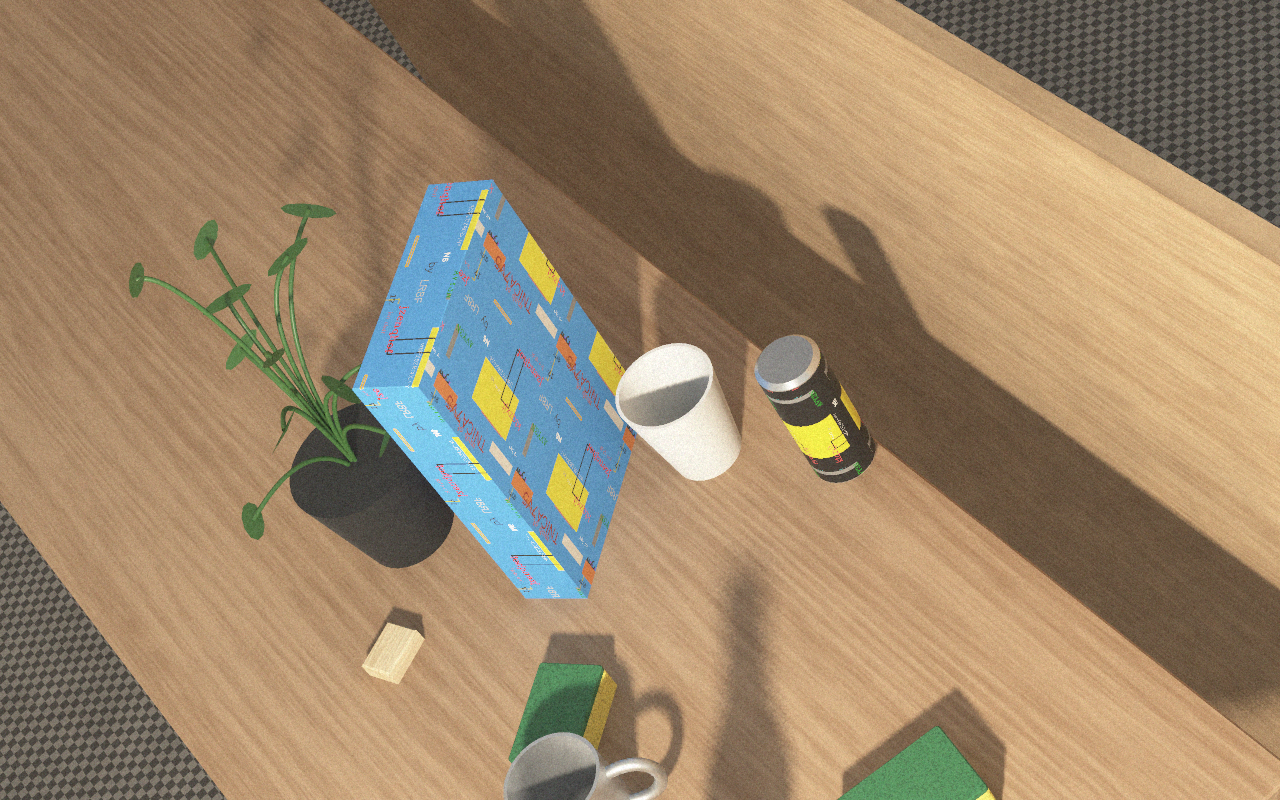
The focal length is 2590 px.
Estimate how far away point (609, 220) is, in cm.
309.8
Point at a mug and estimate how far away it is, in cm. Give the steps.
Location: (575, 772)
Edges: (510, 766), (661, 766)
Size in the image = 661 - 510 = 151 px
True size ≈ 11.5 cm
Distance = focal length × true size / size in the image = 2590 × 11.5 / 151 = 197.3 cm
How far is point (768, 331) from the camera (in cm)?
281.7
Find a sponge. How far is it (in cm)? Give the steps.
Location: (566, 704)
Edges: (526, 704), (603, 729)
Size in the image = √((603 - 526)² + (729 - 704)²) = 81 px
True size ≈ 6.4 cm
Distance = focal length × true size / size in the image = 2590 × 6.4 / 81 = 204.6 cm
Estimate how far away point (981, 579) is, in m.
1.932
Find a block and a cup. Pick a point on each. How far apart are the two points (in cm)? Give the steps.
Block: at (393, 652), depth ≈ 210.5 cm
Cup: at (680, 410), depth ≈ 212.0 cm
Difference in the image plane ≈ 30.6 cm
Depth difference = 212.0 - 210.5 = 1.5 cm
Straight-line distance = √(difference in the image plane² + depth difference²) = √(30.6² + 1.5²) = 30.6 cm
